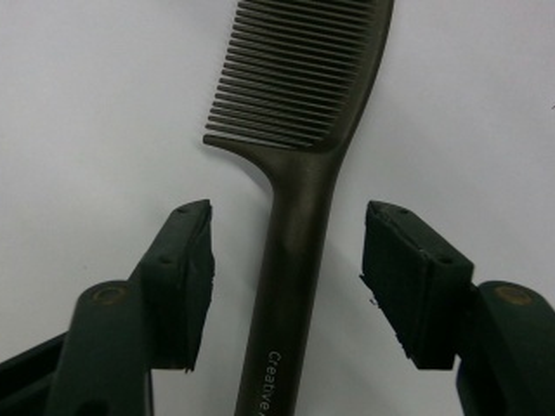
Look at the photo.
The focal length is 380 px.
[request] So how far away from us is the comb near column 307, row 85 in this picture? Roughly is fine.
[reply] 13 centimeters
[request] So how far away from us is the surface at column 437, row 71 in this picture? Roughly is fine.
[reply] 14 centimeters
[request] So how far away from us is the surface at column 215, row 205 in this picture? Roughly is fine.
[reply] 13 centimeters
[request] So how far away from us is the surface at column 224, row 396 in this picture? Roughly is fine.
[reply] 13 centimeters
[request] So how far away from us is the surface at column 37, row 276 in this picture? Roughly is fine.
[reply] 12 centimeters
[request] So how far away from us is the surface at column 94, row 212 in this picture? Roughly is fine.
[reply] 12 centimeters
